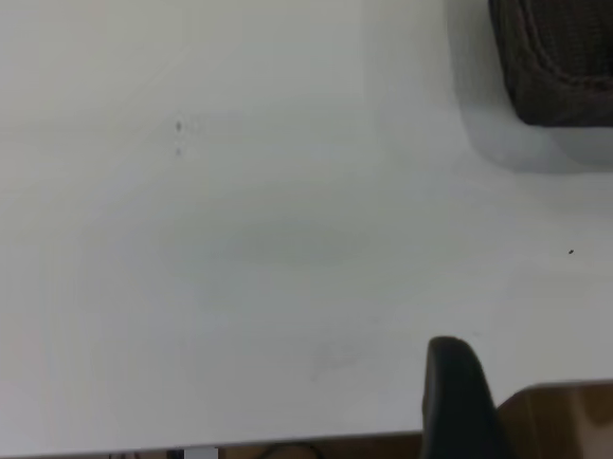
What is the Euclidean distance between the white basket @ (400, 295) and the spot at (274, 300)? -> White basket not found.
